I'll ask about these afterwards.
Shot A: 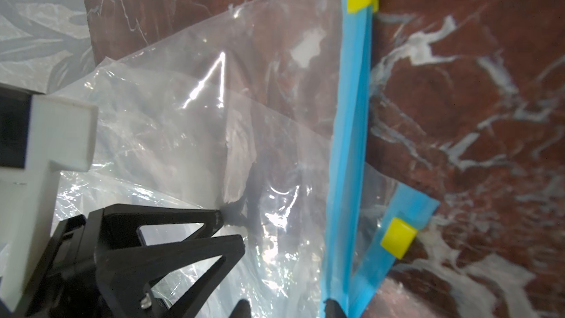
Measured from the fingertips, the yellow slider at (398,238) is 5 centimetres away.
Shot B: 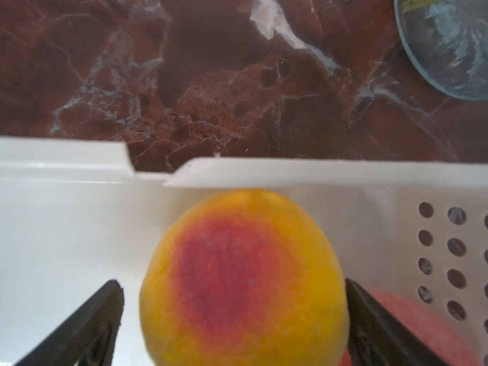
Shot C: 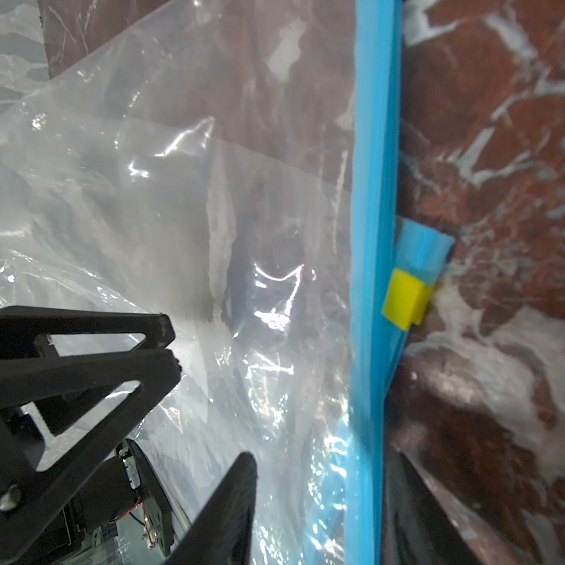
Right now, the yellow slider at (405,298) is 5 centimetres from the gripper tips.
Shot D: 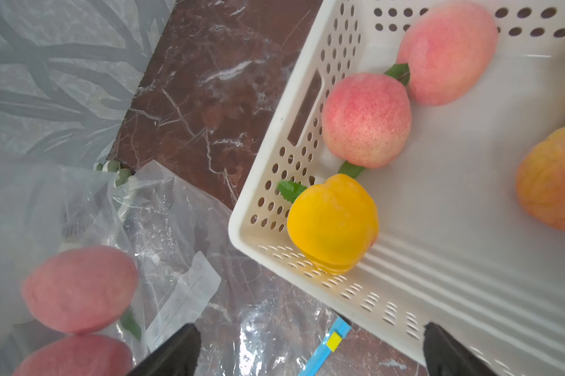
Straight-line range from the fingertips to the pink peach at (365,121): 14 centimetres.
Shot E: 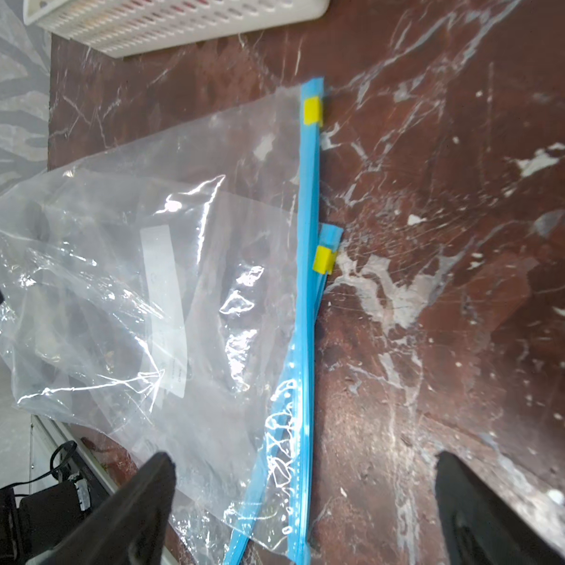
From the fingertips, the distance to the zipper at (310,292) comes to 10 centimetres.
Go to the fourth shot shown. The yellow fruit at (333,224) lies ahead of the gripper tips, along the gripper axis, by 8 centimetres.
